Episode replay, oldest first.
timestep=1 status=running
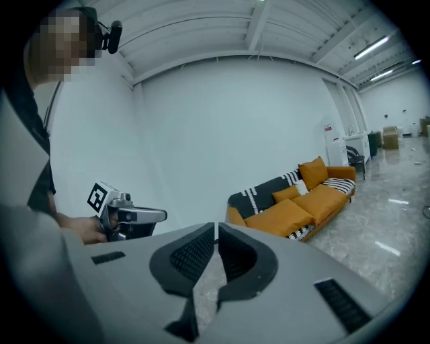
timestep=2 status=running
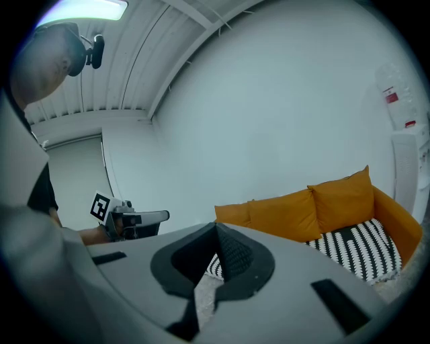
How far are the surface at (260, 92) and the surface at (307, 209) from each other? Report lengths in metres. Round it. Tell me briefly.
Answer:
1.0 metres
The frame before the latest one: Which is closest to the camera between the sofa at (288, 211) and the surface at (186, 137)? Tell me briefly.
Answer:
The sofa at (288, 211), I think.
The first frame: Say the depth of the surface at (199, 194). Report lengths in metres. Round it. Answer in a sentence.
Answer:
The depth is 1.2 metres.
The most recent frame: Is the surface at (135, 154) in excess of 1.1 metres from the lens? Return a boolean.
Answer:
true
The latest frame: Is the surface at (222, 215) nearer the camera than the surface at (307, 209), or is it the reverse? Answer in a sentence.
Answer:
The surface at (307, 209) is closer to the camera.
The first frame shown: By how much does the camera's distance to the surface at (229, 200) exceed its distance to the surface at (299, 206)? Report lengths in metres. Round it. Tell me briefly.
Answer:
0.5 metres farther.
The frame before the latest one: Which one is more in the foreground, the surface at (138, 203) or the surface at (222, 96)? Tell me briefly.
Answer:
The surface at (138, 203), it seems.
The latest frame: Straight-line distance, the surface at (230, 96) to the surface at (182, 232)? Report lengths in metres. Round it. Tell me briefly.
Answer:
Around 1.2 metres.
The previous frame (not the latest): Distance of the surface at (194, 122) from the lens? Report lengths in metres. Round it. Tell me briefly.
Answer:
1.2 metres from the camera.
